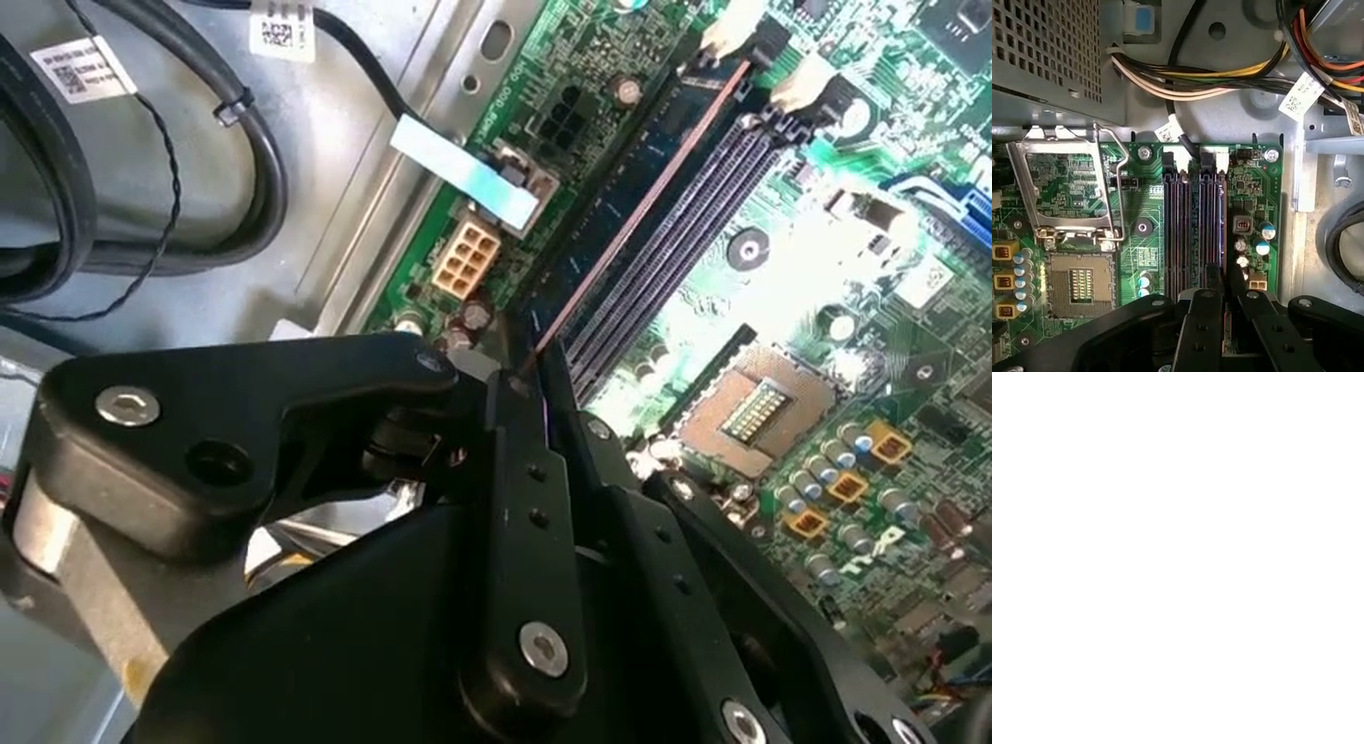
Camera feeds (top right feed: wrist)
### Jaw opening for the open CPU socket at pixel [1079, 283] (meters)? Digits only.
0.040

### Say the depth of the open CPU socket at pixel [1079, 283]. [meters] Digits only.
0.185

